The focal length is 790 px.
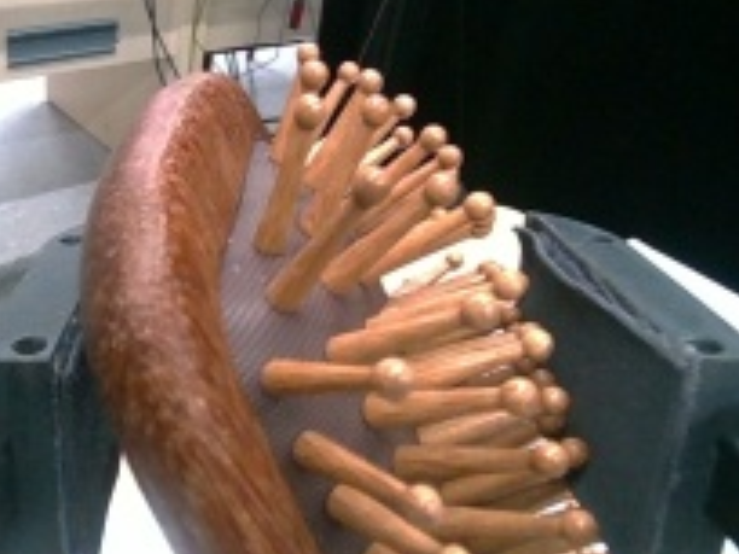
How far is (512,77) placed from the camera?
4.791ft

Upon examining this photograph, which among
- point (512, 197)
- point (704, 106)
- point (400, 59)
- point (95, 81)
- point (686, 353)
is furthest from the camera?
point (95, 81)

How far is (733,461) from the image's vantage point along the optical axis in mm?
83

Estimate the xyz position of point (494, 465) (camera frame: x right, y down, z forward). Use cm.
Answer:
(1.3, 2.0, 8.7)

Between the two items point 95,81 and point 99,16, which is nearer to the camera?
point 99,16

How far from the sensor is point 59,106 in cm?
185.3

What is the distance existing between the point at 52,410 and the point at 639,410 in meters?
0.059

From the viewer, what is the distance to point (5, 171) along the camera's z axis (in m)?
1.572

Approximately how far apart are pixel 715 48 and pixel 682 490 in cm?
126.6

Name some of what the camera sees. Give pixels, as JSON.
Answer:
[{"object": "brush", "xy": [175, 342]}]

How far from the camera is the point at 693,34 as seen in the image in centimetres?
122.4

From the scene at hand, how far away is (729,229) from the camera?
1272 millimetres

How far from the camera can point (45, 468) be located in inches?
2.84

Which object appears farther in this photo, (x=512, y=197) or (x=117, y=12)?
(x=512, y=197)

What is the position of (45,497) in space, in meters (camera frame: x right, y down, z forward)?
(-0.031, 0.021, 0.073)

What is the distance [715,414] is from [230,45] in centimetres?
158.4

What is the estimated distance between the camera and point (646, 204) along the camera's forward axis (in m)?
1.355

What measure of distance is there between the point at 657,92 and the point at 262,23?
0.762m
